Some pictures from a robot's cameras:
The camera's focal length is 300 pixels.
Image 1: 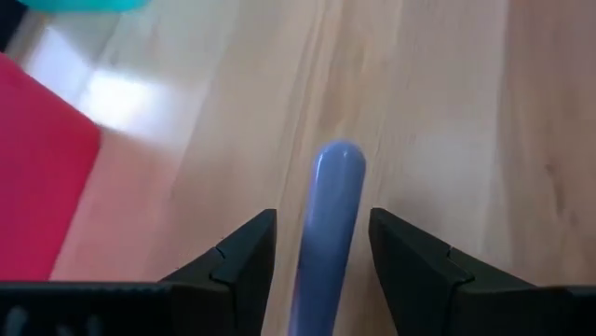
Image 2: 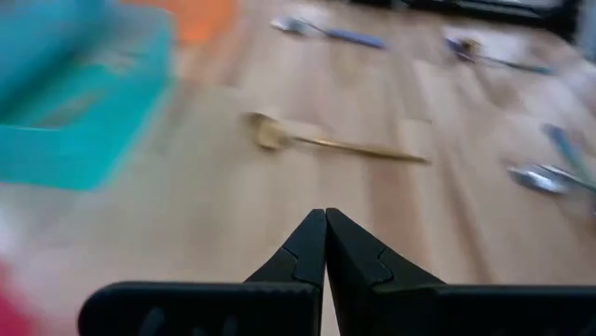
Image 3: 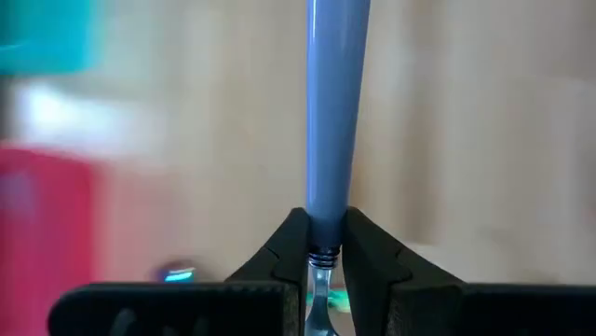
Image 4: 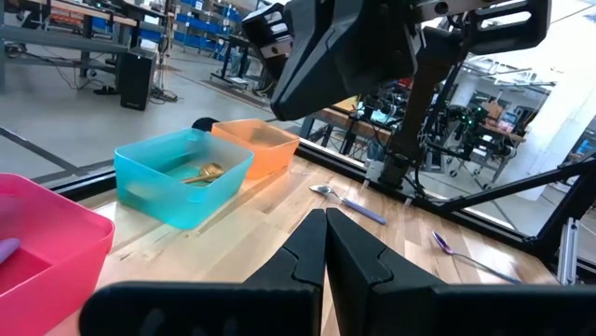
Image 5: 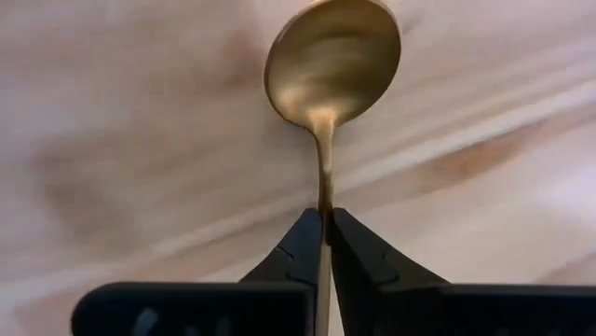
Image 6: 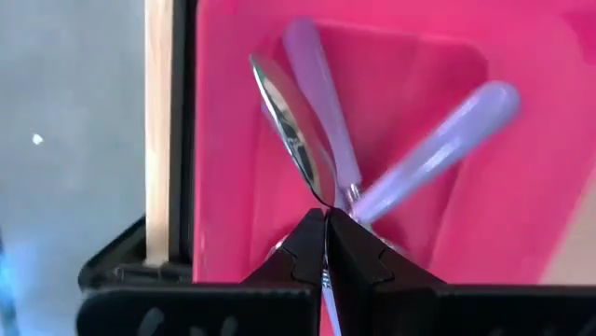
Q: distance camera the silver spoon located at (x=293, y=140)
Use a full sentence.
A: The range from the camera to the silver spoon located at (x=293, y=140) is 3.7 inches.
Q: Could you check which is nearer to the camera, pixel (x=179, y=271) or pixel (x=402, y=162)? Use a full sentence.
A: Comparing pixel (x=179, y=271) and pixel (x=402, y=162), the smaller distance from the camera belongs to pixel (x=402, y=162).
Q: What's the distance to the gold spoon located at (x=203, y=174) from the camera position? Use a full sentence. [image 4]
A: The distance between the lens and the gold spoon located at (x=203, y=174) is 19.8 inches.
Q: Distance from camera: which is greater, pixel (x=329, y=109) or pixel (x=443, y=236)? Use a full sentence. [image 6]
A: Looking at pixel (x=329, y=109) and pixel (x=443, y=236), the one further back is pixel (x=443, y=236).
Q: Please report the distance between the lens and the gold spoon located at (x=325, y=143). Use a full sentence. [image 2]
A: The gold spoon located at (x=325, y=143) appears at a camera distance of 11.3 inches.
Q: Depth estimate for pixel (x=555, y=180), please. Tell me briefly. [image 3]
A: Pixel (x=555, y=180) is at a depth of 7.3 inches.
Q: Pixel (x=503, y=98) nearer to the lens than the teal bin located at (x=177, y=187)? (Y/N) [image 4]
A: N
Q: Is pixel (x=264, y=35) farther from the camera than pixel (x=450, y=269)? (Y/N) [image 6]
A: N
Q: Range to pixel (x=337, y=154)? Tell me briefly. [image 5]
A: Pixel (x=337, y=154) has a depth from the camera of 4.2 inches.
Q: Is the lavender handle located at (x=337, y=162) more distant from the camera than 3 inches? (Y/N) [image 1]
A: Y
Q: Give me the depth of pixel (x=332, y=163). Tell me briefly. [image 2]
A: Pixel (x=332, y=163) sits 10.7 inches from the camera.
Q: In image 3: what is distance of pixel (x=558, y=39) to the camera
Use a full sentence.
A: Seen from the camera, pixel (x=558, y=39) lies at a depth of 7.5 inches.
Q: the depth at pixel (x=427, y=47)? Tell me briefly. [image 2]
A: The distance between the lens and pixel (x=427, y=47) is 18.2 inches.
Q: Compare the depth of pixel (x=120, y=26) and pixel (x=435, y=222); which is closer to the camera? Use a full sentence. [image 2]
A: Pixel (x=120, y=26) and pixel (x=435, y=222) differ in depth, and the closer of them is pixel (x=435, y=222).
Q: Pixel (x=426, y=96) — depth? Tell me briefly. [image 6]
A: Pixel (x=426, y=96) is at a depth of 5.8 inches.
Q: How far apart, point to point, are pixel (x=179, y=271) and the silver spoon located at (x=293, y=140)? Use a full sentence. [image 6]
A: Going straight from pixel (x=179, y=271) to the silver spoon located at (x=293, y=140) covers 4.9 inches.
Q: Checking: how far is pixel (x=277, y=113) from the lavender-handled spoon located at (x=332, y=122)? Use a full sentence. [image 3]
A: The actual distance between pixel (x=277, y=113) and the lavender-handled spoon located at (x=332, y=122) is close to 6.3 inches.
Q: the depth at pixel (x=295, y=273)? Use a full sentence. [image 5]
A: Relative to the camera, pixel (x=295, y=273) sits at a depth of 2.4 inches.
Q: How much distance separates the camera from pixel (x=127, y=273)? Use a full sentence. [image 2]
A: The estimated depth of pixel (x=127, y=273) from the camera is 7.4 inches.
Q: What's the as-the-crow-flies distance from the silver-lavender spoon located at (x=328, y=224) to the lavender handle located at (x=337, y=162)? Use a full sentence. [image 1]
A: The real-world distance between the silver-lavender spoon located at (x=328, y=224) and the lavender handle located at (x=337, y=162) is approximately 0.8 inches.
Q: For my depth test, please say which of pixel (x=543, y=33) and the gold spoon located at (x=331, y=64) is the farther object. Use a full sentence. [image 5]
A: Of the pair pixel (x=543, y=33) and the gold spoon located at (x=331, y=64), the one farther out is pixel (x=543, y=33).
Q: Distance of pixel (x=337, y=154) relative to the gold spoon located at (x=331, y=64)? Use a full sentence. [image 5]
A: The vector from the gold spoon located at (x=331, y=64) to pixel (x=337, y=154) has a length of 1.2 inches.
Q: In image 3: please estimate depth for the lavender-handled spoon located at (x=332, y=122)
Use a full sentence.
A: From the look of it, the lavender-handled spoon located at (x=332, y=122) is 3.2 inches from the camera.
